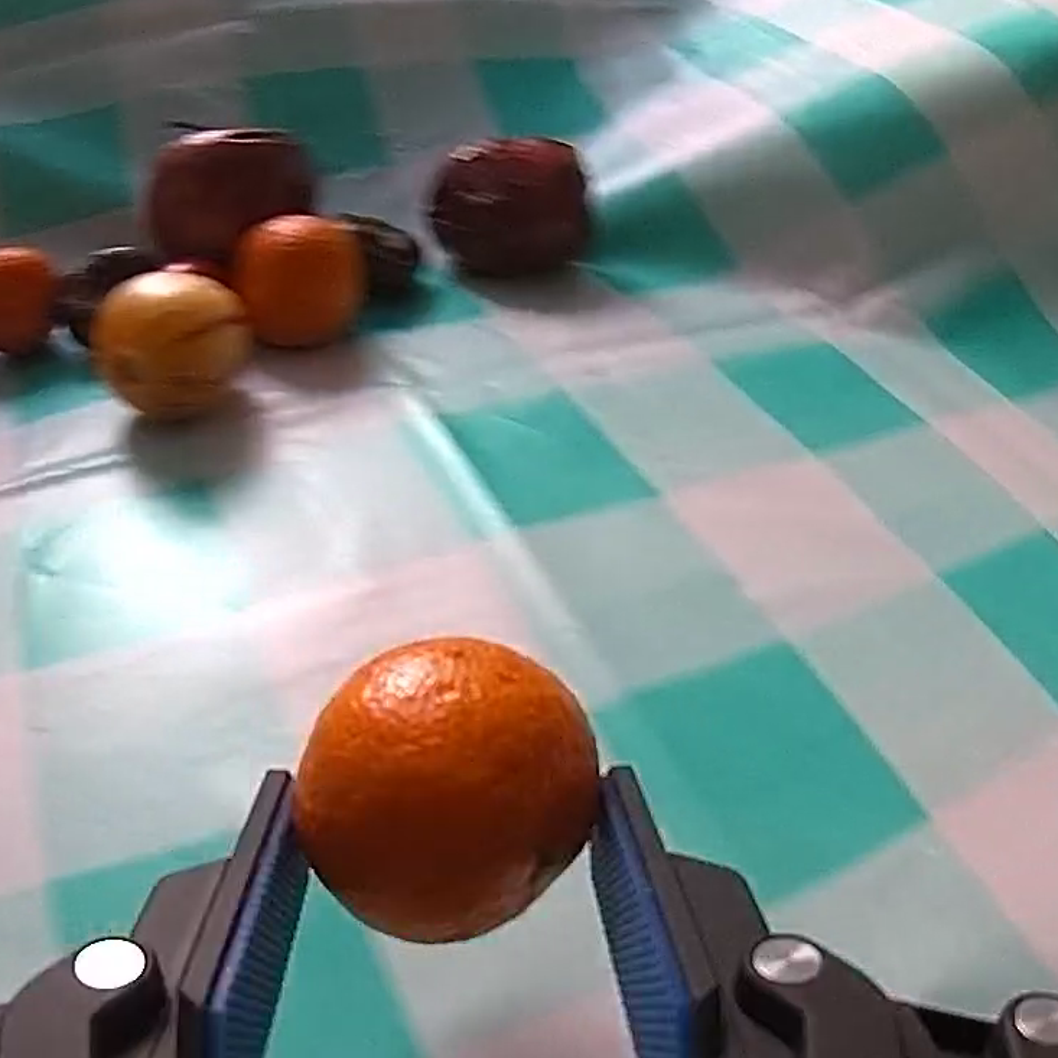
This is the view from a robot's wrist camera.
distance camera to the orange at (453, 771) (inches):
3.9
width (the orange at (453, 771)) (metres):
0.038
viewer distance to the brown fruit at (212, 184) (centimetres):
28.3
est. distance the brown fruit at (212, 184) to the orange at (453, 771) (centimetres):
25.8
